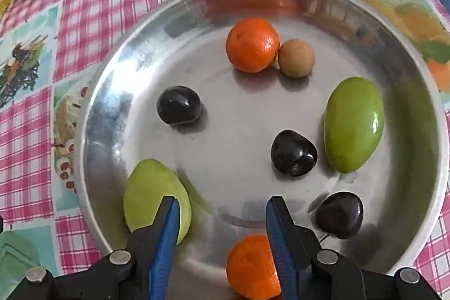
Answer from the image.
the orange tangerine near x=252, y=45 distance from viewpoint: 7 in
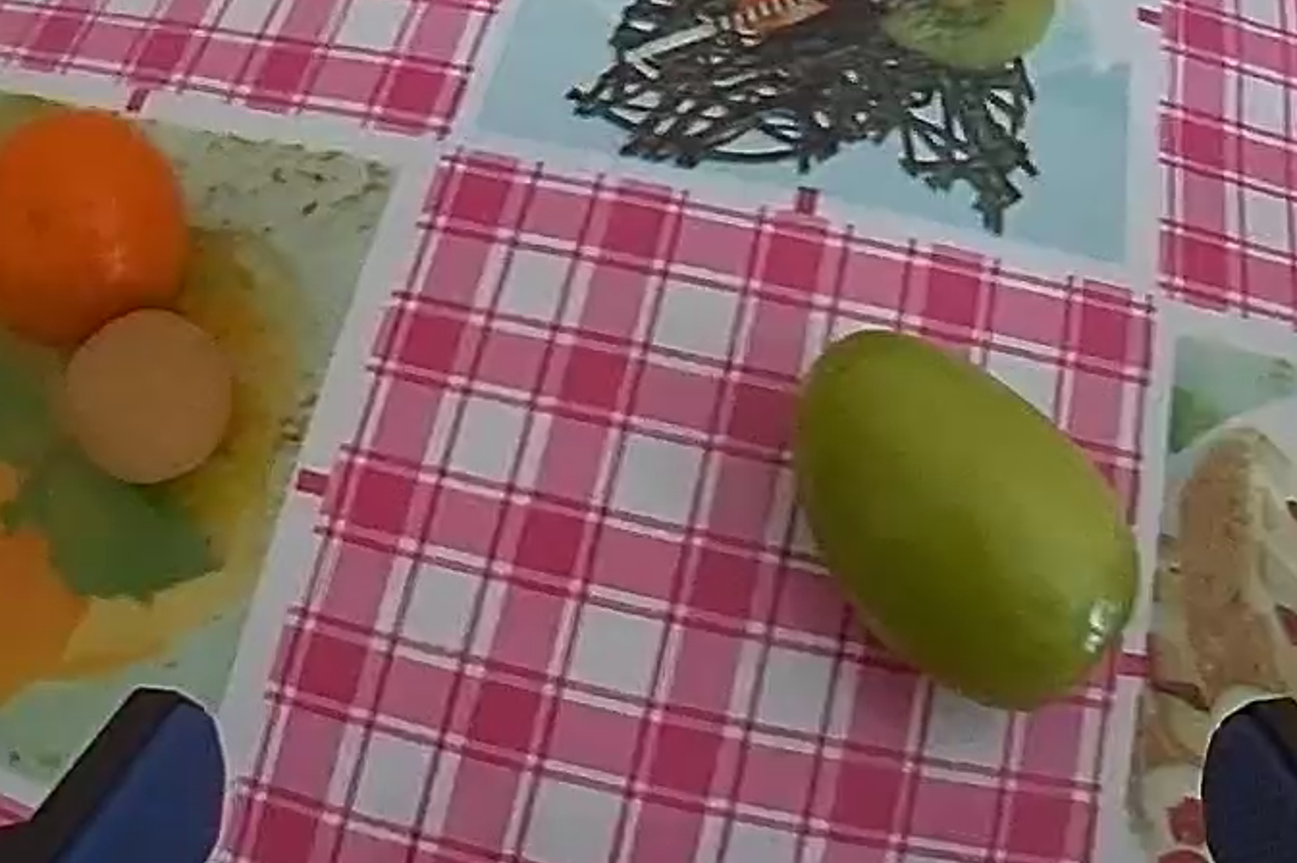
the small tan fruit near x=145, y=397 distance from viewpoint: 6 in
